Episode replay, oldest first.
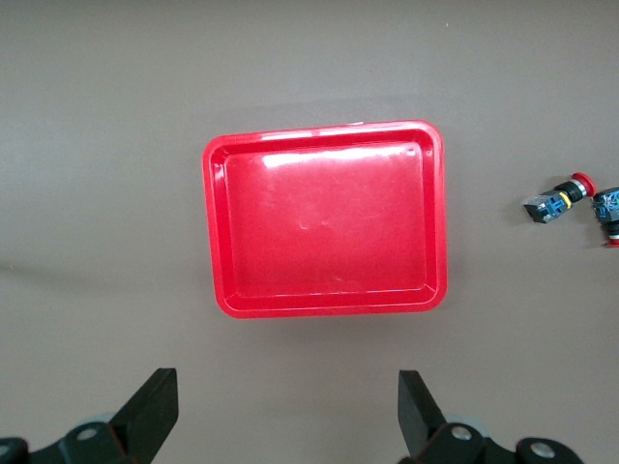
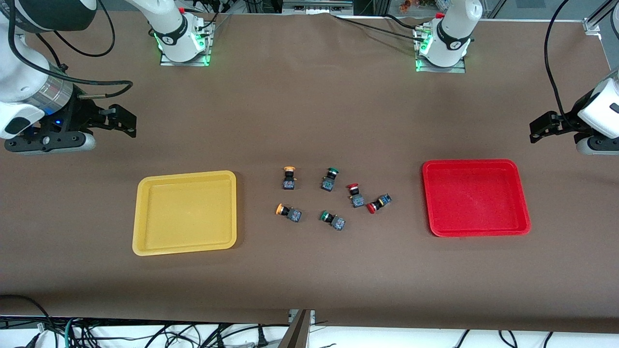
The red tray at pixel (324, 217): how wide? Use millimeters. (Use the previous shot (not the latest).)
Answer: About 332 mm
